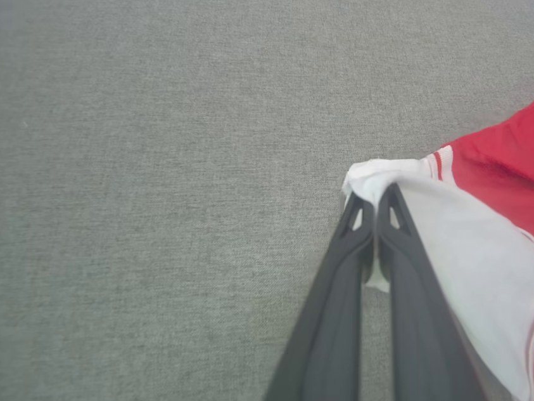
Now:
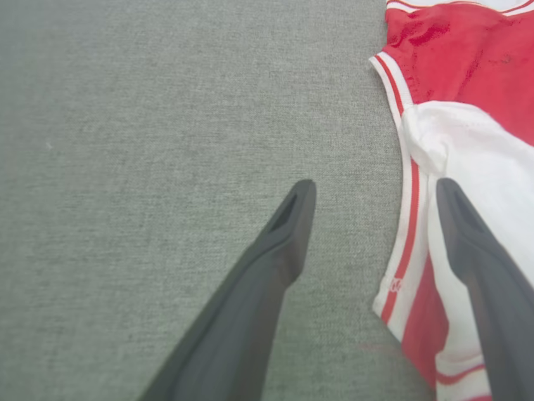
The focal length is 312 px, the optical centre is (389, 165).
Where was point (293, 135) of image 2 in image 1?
[226, 115]
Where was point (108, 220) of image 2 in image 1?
[74, 180]
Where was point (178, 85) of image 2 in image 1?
[132, 75]
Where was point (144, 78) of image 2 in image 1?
[103, 69]
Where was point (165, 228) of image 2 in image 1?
[119, 186]
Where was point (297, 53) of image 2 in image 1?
[235, 48]
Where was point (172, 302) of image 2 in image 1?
[125, 238]
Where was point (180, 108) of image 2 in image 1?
[133, 93]
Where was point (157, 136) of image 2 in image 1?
[114, 116]
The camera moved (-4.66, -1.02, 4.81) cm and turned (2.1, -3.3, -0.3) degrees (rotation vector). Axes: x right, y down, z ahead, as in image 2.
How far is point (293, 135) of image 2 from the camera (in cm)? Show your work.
Same point in image 1: (226, 115)
Lens distortion: small
With the camera's turn undone = (226, 115) rotated by (-2.1, 3.3, 0.3) degrees = (249, 127)
Parallax in x = 249 − 293 = -44 px
Pixels from centre = 249 − 389 = -140 px
Depth = (focal length × move right − pixels from centre × move ahead) ÷ parallax = (312 × (-4.66) − (-140) × 4.81) ÷ (-44) = (-1453.92 − (-673.4)) ÷ (-44) = -780.52 ÷ (-44) = 17.7 cm
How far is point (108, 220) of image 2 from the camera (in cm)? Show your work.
Same point in image 1: (74, 180)
Lens distortion: too large to triangulate
Estimated depth ≈ 13.6 cm
